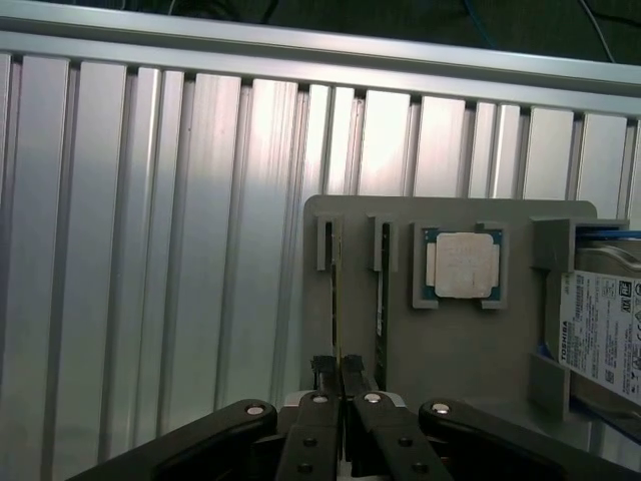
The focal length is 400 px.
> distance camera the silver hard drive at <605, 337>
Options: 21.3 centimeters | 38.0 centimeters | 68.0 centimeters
21.3 centimeters
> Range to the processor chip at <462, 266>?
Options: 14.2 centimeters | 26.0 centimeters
26.0 centimeters
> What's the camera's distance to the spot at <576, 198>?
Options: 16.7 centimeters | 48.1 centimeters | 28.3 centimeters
28.3 centimeters
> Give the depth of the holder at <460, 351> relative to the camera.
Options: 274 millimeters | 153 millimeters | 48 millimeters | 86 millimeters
274 millimeters
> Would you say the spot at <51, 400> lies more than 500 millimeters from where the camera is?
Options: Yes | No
No
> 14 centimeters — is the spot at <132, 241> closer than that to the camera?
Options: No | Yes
No
